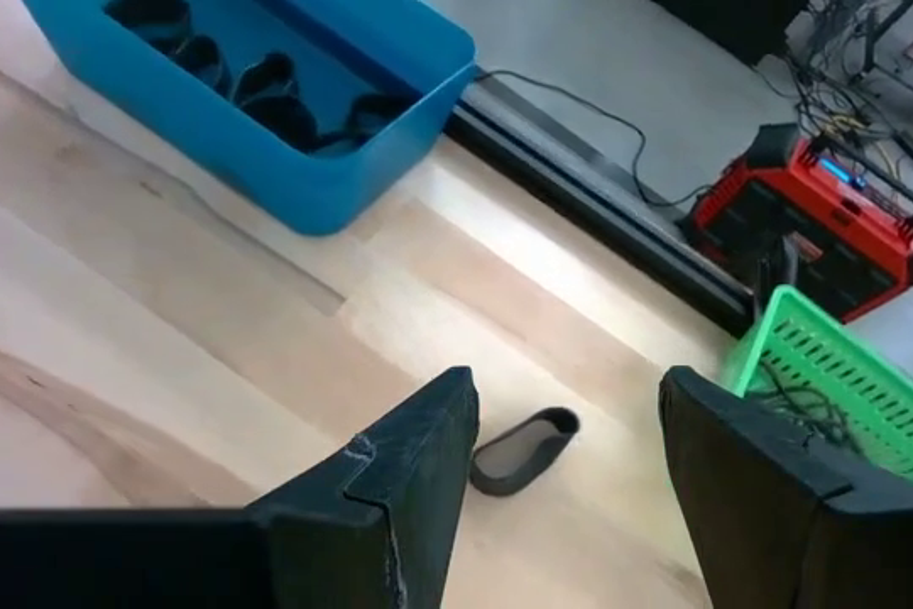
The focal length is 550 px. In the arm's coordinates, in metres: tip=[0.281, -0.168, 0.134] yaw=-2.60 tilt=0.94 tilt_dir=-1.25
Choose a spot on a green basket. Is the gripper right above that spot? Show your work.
Green basket: at (912, 433)
Spot straight below the gripper: (445, 518)
Gap right in the image ≈ 0.247 m
Gap up in the image ≈ 0.051 m
Image right, in the arm's axes = (cos(yaw), sin(yaw)) = (cos(-2.60), sin(-2.60)) = (-0.857, -0.516)
Image up, in the arm's axes = (-sin(yaw), cos(yaw)) = (0.516, -0.857)
Move = gap right × image right + gap up × image up = 0.247 × (-0.857, -0.516) + 0.051 × (0.516, -0.857) = (-0.185, -0.171) m
Target = tip + move = (0.281, -0.168) + (-0.185, -0.171) = (0.096, -0.339) m
Distance to move = √((-0.185)² + (-0.171)²) = 0.252 m
Lined up (within 0.02 m)? 0.252 ≥ 0.02, so no
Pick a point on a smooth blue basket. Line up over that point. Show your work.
Smooth blue basket: at (364, 44)
Spot straight below the gripper: (445, 518)
Gap right in the image ≈ -0.074 m
Gap up in the image ≈ 0.252 m
Image right, in the arm's axes = (cos(yaw), sin(yaw)) = (cos(-2.60), sin(-2.60)) = (-0.857, -0.516)
Image up, in the arm's axes = (-sin(yaw), cos(yaw)) = (0.516, -0.857)
Move = gap right × image right + gap up × image up = -0.074 × (-0.857, -0.516) + 0.252 × (0.516, -0.857) = (0.193, -0.178) m
Target = tip + move = (0.281, -0.168) + (0.193, -0.178) = (0.474, -0.346) m
Distance to move = √(0.193² + (-0.178)²) = 0.263 m
Lined up to begin with (within 0.02 m)? 0.263 ≥ 0.02, so no
